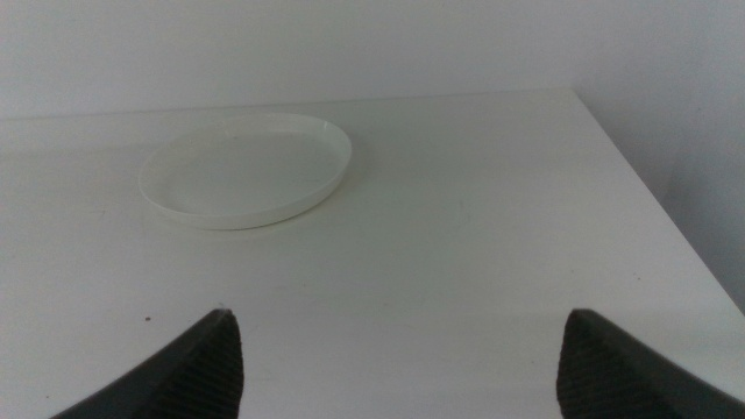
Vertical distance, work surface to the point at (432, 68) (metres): 0.034
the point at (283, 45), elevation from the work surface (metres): 0.069
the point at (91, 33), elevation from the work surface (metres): 0.093
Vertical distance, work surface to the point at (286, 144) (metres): 0.000
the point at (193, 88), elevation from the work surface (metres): 0.025
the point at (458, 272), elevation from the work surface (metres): 0.000
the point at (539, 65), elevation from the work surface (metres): 0.030
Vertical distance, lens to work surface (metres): 0.239
